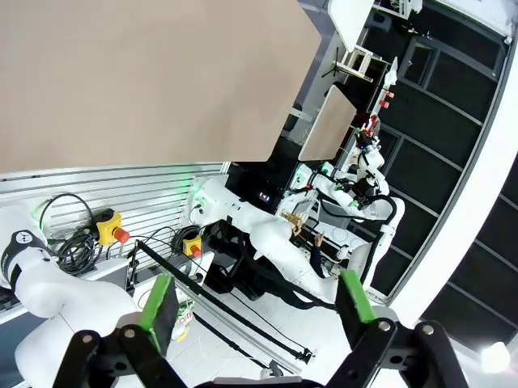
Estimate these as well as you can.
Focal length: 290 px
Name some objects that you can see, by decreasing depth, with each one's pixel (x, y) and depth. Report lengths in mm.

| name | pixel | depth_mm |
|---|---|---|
| white table | [332, 123] | 2233 |
| white table | [349, 17] | 1209 |

